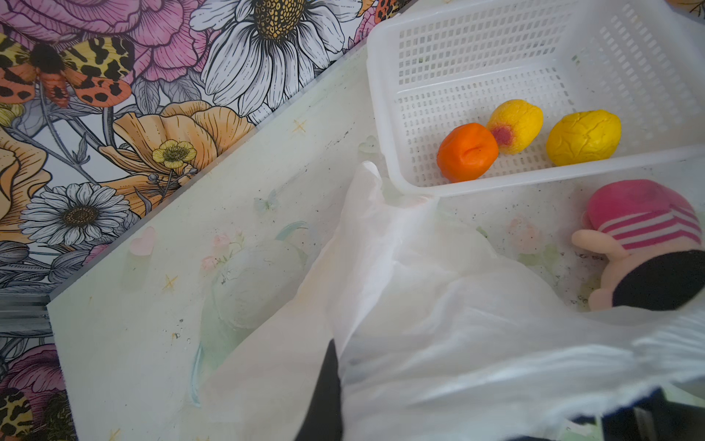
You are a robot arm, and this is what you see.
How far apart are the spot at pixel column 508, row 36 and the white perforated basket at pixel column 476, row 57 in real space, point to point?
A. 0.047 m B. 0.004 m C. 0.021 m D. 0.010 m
A
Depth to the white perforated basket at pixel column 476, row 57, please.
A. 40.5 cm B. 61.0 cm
A
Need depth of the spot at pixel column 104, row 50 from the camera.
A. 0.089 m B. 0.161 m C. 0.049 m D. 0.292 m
D
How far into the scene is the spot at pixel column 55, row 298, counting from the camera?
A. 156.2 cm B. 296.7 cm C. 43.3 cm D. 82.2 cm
C
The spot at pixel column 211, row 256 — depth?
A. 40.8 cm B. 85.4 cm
A
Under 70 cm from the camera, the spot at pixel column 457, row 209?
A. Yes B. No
A
